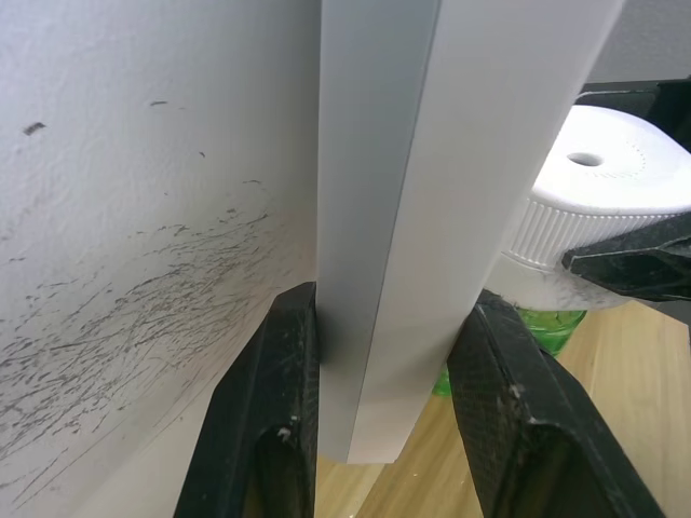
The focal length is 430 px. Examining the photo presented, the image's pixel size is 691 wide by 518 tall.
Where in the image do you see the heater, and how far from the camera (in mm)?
[605,194], 105 mm

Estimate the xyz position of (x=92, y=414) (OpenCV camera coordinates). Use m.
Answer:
(-0.064, 0.040, 0.107)

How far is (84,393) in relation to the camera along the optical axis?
0.101 metres

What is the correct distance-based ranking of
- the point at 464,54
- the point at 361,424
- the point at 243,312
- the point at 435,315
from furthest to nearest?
the point at 243,312 > the point at 361,424 > the point at 435,315 > the point at 464,54

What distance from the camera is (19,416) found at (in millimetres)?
88

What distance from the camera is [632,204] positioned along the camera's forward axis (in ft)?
0.338

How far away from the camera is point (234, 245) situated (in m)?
0.120

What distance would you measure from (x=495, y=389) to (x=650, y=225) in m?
0.071

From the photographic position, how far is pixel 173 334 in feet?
0.387

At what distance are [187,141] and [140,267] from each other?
30mm

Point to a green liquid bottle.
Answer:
[554,330]

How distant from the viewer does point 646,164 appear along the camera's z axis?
115 millimetres

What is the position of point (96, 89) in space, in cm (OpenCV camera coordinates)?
(-4.1, -2.8, 6.9)

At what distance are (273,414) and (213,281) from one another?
67mm

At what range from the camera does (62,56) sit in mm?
63

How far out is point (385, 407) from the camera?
96 mm

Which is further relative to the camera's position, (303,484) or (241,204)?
(241,204)

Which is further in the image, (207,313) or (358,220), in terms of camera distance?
(207,313)
